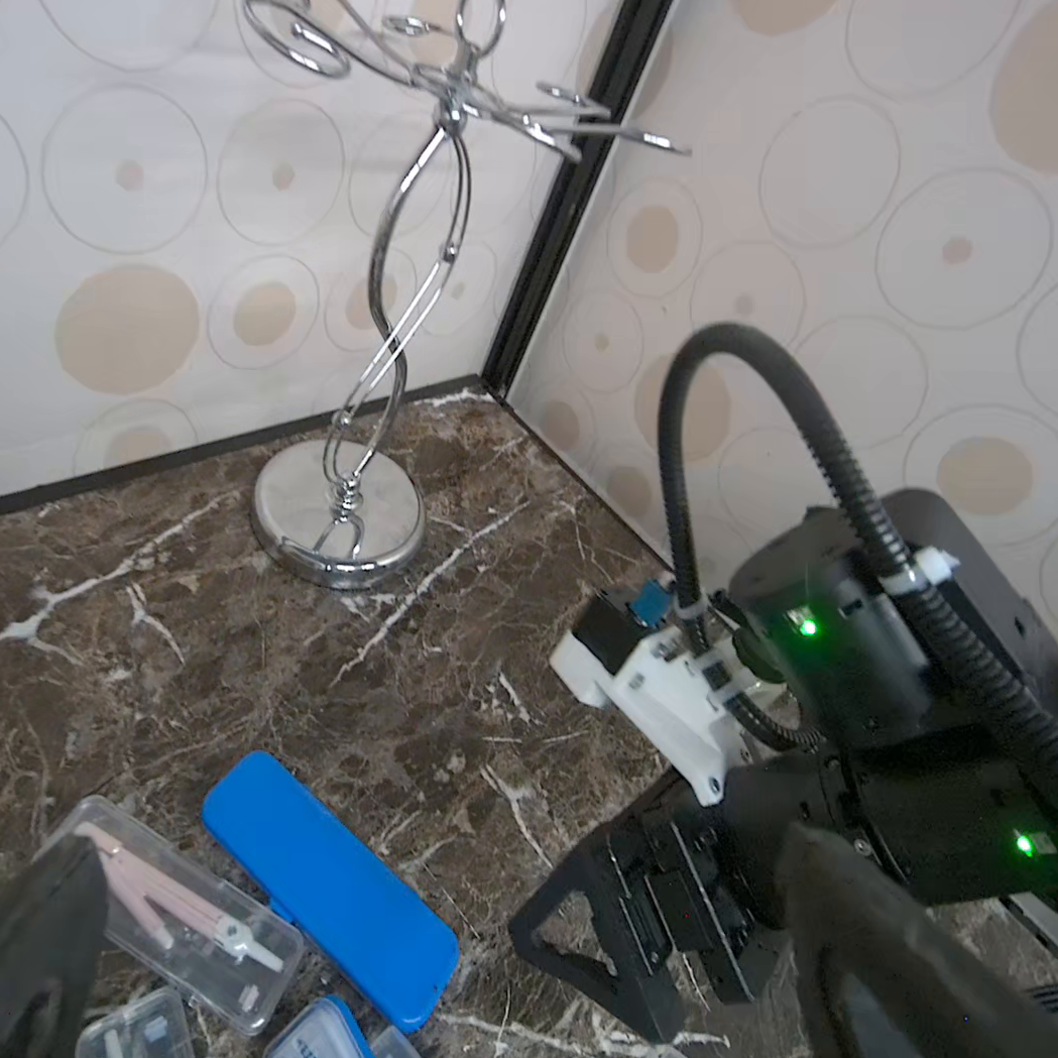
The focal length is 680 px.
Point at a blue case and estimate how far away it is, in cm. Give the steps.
Position in the image: (325, 878)
Opposite edges: (221, 781), (441, 994)
Apparent span = sqrt((441 - 221)^2 + (994 - 781)^2) = 306 px
Actual span ≈ 15.7 cm
Depth = focal length * actual span / apparent span = 680 * 15.7 / 306 = 34.9 cm
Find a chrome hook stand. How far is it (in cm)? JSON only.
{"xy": [339, 504], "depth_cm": 54.8}
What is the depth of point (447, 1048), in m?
0.347
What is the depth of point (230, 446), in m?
0.607
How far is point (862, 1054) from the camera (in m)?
0.080
